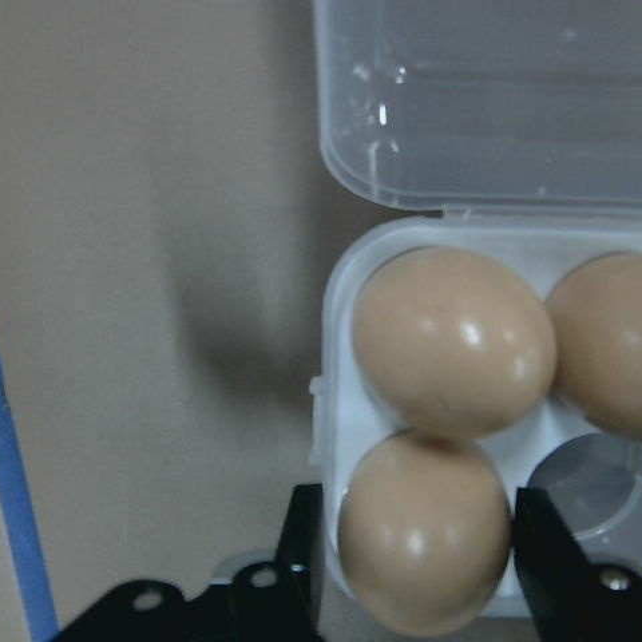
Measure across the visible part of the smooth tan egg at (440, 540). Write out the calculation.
Actual size ~ 3.9 cm
Edges: (339, 521), (508, 553)
Size in pixels = sqrt((508 - 339)**2 + (553 - 521)**2) = 172 px
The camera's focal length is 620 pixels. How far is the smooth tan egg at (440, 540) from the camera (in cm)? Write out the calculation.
Distance from the camera = focal length * actual size / size in pixels = 620 * 3.9 / 172 = 14.1 cm
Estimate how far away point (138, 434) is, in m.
0.189
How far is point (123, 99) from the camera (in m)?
0.171
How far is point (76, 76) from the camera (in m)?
0.170
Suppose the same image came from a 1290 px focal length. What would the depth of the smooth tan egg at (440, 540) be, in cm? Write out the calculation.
Distance from the camera = focal length * actual size / size in pixels = 1290 * 3.9 / 172 = 29.2 cm
